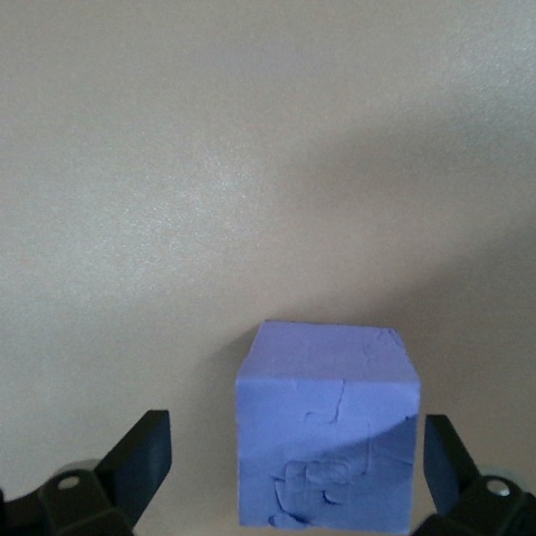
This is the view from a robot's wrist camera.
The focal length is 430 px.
With the gripper as reference, the purple block at x=327, y=441 sits to the right.
The purple block at x=327, y=441 is at a depth of 14.8 cm.
